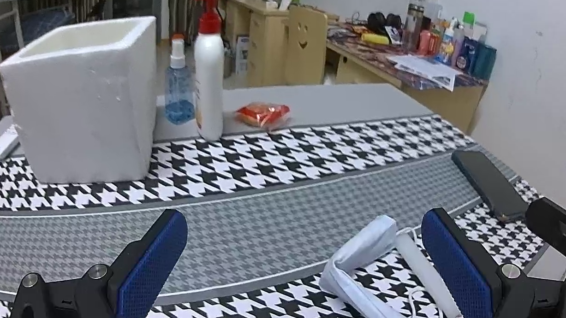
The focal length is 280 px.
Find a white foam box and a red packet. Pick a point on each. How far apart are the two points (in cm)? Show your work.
White foam box: at (85, 102), depth ~ 22.2 cm
Red packet: at (265, 113), depth ~ 43.4 cm
Gap in the image plane ~ 16.0 cm
Depth gap = 43.4 - 22.2 = 21.2 cm
Straight-line distance = sqrt(gap in the image plane**2 + depth gap**2) = sqrt(16.0**2 + 21.2**2) = 26.6 cm
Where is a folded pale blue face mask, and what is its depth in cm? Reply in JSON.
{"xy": [369, 303], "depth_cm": 16.5}
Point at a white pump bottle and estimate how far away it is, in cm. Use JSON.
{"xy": [208, 79], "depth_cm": 34.4}
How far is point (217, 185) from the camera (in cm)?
31.2
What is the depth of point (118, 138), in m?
0.256
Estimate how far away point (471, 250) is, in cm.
7.6
